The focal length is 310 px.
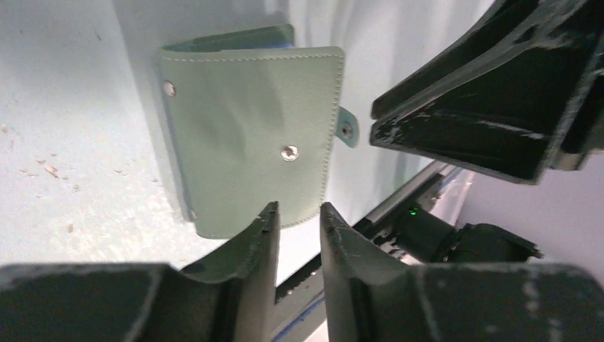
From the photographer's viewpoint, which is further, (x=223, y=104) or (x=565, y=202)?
(x=565, y=202)

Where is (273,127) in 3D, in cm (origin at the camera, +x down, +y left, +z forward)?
(-2.2, 1.4, 15.8)

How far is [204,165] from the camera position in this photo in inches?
6.22

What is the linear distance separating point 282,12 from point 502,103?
0.116 m

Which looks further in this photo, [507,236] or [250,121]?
[507,236]

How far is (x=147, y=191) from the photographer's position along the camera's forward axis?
15.4 cm

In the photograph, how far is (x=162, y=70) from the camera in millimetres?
130

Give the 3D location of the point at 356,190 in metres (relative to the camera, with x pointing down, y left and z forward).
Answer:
(0.019, -0.054, 0.311)

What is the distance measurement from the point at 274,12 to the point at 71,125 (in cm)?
10.6

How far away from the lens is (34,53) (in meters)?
0.103

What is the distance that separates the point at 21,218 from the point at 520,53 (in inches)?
8.39

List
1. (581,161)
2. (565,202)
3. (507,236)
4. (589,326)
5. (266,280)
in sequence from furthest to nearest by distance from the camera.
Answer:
(565,202), (507,236), (581,161), (266,280), (589,326)

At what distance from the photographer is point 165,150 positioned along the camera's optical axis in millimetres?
151

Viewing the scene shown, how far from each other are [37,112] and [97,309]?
0.114 metres

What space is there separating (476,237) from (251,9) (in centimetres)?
34.3

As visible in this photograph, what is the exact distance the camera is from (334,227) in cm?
10.8

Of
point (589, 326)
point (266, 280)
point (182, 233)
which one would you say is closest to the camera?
point (589, 326)

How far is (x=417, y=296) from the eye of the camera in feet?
0.117

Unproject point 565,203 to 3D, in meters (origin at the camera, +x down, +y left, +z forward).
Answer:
(0.058, -0.472, 0.553)

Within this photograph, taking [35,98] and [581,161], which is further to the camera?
[581,161]

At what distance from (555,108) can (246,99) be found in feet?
0.443

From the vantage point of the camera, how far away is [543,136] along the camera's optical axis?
138 millimetres

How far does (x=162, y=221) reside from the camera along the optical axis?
0.552 ft
